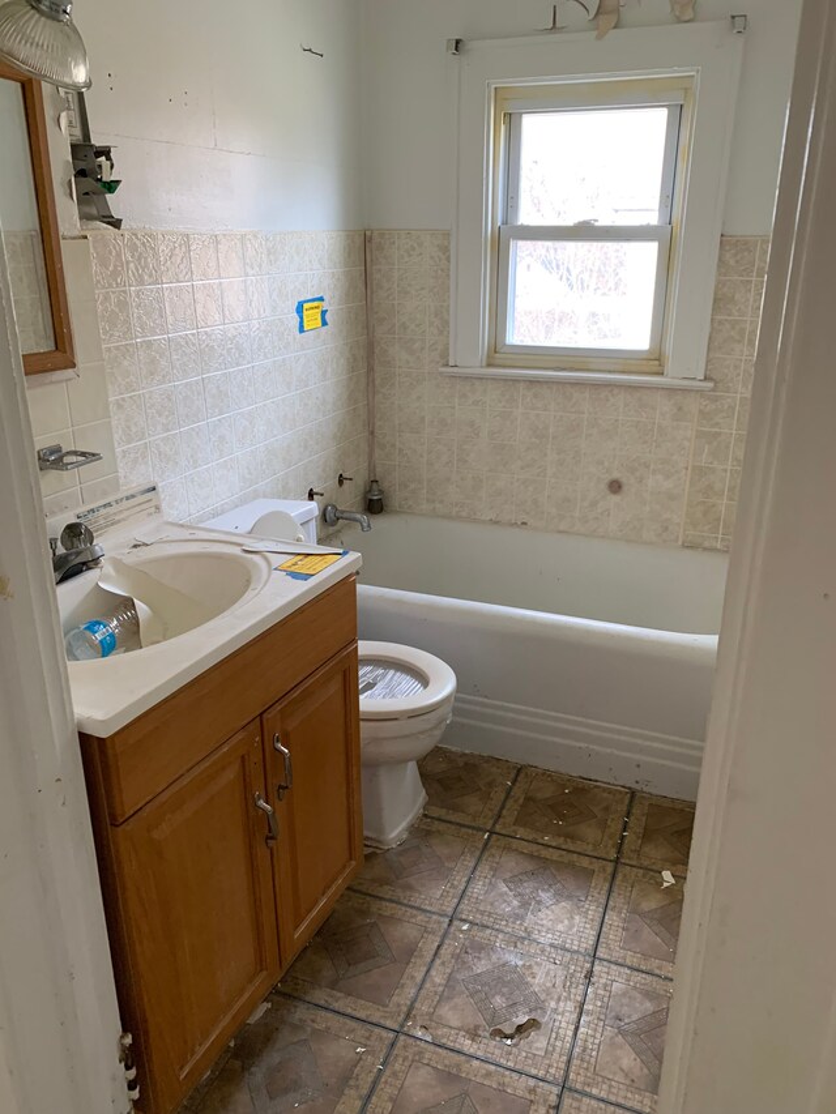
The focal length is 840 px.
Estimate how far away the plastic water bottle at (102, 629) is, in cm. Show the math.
Edge pixels: (65, 637), (140, 636)
Real size ≈ 13.5 cm
Size in pixels = sqrt((140 - 65)^2 + (637 - 636)^2) = 75 px
Distance from the camera = focal length * real size / size in pixels = 840 * 13.5 / 75 = 151.2 cm
